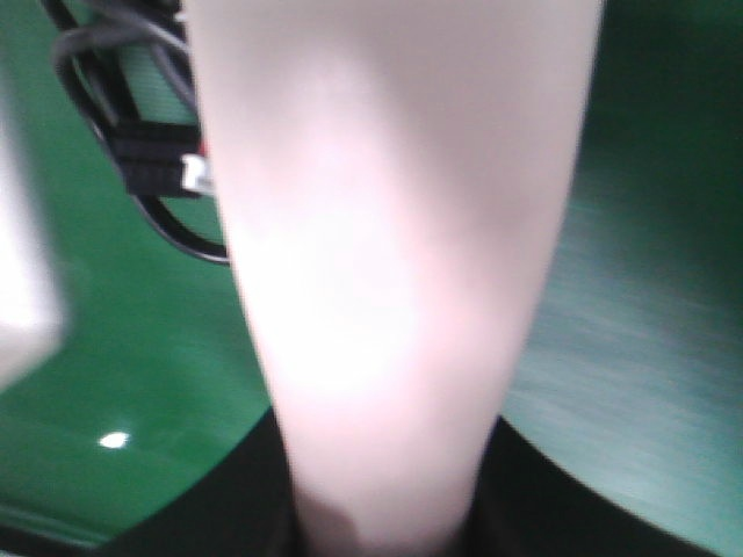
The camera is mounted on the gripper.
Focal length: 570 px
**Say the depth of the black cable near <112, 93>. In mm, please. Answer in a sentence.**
I'd estimate 171 millimeters.

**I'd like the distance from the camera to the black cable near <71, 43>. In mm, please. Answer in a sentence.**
I'd say 150 millimeters.

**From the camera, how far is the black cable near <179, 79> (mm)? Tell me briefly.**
Approximately 151 millimeters.

